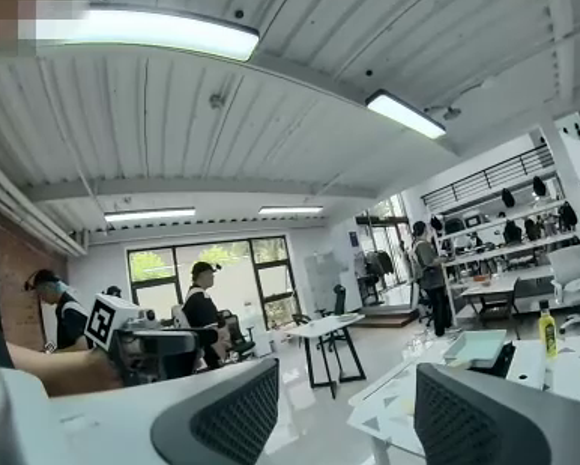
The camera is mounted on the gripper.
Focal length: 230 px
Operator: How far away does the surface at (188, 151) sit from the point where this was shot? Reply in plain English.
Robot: From the look of it, the surface at (188, 151) is 8.4 ft from the camera.
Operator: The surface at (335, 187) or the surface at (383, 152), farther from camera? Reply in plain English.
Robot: From the camera's viewpoint, the farther of the surface at (335, 187) and the surface at (383, 152) is the surface at (335, 187).
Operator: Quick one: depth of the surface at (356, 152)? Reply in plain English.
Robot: The camera sees the surface at (356, 152) at a depth of 10.4 ft.
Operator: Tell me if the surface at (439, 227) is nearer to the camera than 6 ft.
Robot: No.
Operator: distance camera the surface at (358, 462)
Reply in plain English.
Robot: Looking through the camera, the surface at (358, 462) is about 3.4 ft away.
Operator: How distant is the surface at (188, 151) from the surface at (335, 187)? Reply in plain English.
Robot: A straight line from the surface at (335, 187) to the surface at (188, 151) would be 8.5 ft long.
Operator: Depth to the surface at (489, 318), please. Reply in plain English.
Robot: The depth of the surface at (489, 318) is 6.5 ft.
